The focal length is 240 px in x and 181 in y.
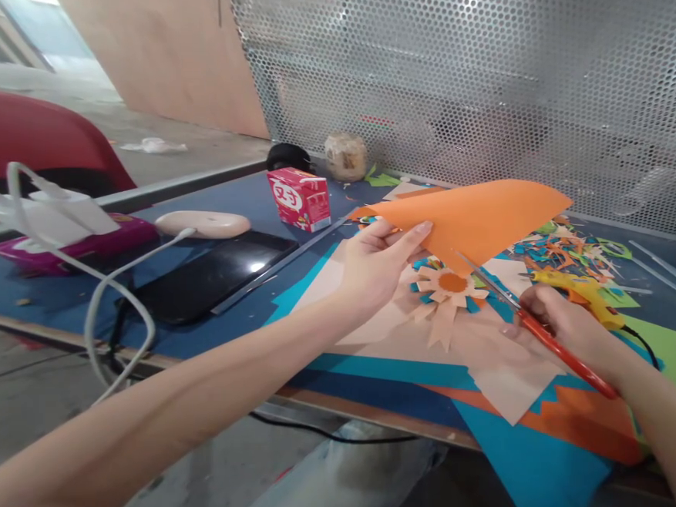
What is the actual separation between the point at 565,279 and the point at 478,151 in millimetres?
911

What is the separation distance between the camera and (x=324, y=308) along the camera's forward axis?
21.0 cm

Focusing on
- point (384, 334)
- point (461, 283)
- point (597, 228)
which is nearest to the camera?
point (384, 334)

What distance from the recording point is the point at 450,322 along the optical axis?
0.854ft

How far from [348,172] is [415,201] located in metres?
0.400

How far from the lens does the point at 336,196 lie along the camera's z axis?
1.748 feet

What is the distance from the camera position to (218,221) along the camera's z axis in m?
0.418

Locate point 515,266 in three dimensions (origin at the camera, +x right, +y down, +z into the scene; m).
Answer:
(0.269, 0.031, 0.321)

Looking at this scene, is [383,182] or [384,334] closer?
[384,334]

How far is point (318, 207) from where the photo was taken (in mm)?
398

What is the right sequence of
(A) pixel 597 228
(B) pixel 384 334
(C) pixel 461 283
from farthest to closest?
1. (A) pixel 597 228
2. (C) pixel 461 283
3. (B) pixel 384 334

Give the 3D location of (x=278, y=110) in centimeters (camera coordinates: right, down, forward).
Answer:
(-13.2, -44.8, 65.8)

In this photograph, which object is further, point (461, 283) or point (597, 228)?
point (597, 228)

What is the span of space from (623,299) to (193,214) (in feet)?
2.138

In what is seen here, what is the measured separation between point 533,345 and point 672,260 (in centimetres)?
57.6

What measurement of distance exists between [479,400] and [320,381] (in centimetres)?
14.3

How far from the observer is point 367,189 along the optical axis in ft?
1.840

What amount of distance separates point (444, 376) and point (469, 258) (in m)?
0.150

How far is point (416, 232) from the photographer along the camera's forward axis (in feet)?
0.686

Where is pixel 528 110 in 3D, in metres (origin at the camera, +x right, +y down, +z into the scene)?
(0.925, -0.983, 0.961)

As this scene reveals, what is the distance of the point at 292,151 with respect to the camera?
1.813 ft

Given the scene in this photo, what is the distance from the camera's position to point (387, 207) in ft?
0.727

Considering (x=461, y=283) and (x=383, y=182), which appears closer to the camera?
(x=461, y=283)
